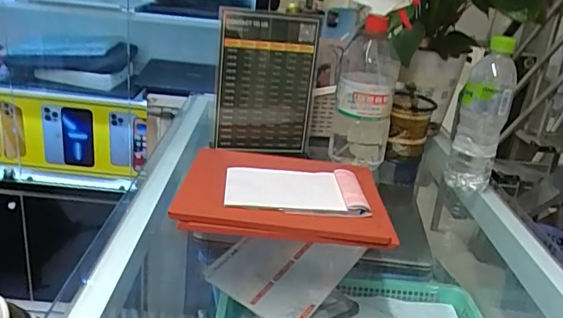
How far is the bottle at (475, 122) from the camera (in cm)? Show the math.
Edge pixels: (500, 35), (463, 190)
Physical span ≈ 22.0 cm
Apparent span = sqrt((500 - 463)^2 + (190 - 35)^2) = 159 px
Focal length ≈ 500 px
Depth = focal length * physical span / apparent span = 500 * 22.0 / 159 = 69.2 cm
